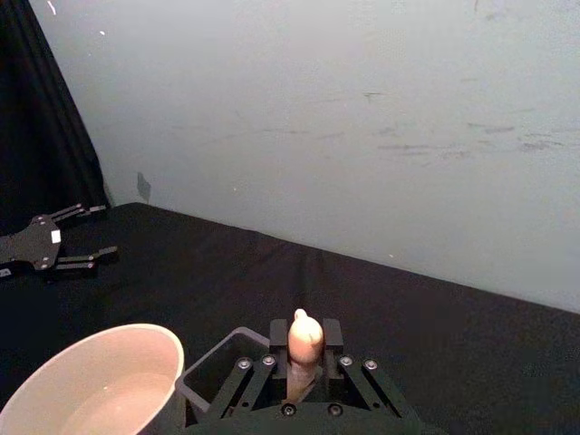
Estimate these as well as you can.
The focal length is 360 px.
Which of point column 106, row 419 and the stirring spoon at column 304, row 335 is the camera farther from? point column 106, row 419
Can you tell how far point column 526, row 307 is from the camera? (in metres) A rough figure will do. 0.36
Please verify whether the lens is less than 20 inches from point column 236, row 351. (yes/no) yes
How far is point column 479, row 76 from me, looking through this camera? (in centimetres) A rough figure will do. 32
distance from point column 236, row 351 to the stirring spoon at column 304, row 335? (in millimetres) 86
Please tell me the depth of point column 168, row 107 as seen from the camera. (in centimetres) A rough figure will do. 65
